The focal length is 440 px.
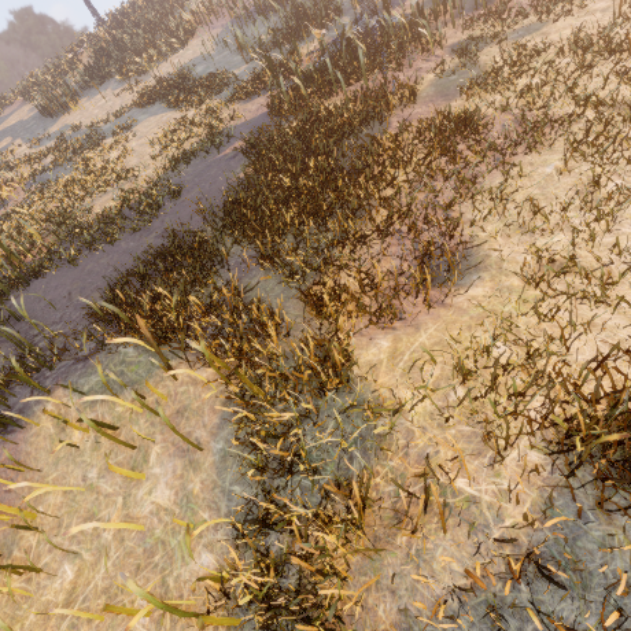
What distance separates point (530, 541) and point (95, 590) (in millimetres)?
5170

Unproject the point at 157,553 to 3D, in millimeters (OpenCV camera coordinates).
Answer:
(-1970, 2966, 5398)

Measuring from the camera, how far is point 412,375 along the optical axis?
5.13m

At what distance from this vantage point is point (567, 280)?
5715 mm

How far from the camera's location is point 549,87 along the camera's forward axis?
8865 millimetres

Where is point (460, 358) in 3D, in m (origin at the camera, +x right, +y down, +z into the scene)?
(1.48, 0.45, 4.48)

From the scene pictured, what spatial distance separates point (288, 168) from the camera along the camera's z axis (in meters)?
9.57

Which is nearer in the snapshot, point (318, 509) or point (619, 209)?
point (318, 509)

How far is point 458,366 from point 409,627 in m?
2.45

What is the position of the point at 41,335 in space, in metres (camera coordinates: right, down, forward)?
(-5.47, 0.41, 8.80)

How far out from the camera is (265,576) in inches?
176

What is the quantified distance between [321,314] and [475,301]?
2.17 meters

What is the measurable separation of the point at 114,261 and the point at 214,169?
3890mm

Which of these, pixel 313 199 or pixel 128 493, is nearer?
pixel 128 493

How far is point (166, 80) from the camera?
2109cm

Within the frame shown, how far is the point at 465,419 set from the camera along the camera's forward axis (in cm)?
439

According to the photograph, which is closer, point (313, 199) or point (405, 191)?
point (405, 191)

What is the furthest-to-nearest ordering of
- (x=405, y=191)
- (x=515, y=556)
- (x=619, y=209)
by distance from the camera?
(x=405, y=191), (x=619, y=209), (x=515, y=556)

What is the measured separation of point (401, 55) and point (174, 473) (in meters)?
12.3

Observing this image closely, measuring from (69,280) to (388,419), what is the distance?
28.9 ft

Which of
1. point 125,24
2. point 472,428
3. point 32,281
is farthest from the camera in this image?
point 125,24

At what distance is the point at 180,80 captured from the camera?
800 inches

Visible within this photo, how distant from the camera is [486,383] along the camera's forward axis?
466cm
